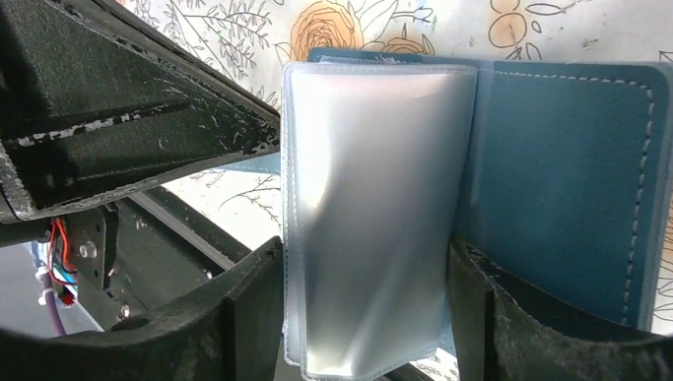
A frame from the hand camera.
> closer to camera: the spot at pixel x=669, y=245 or the spot at pixel x=411, y=60?
the spot at pixel x=669, y=245
> hey which is further back, the spot at pixel x=139, y=220 or the spot at pixel x=10, y=216
the spot at pixel x=139, y=220
> in the picture how much farther away the spot at pixel x=118, y=51 is than the spot at pixel x=554, y=117
roughly 0.030 meters
> distance the spot at pixel x=669, y=245 and the spot at pixel x=554, y=117
roughly 0.061 meters
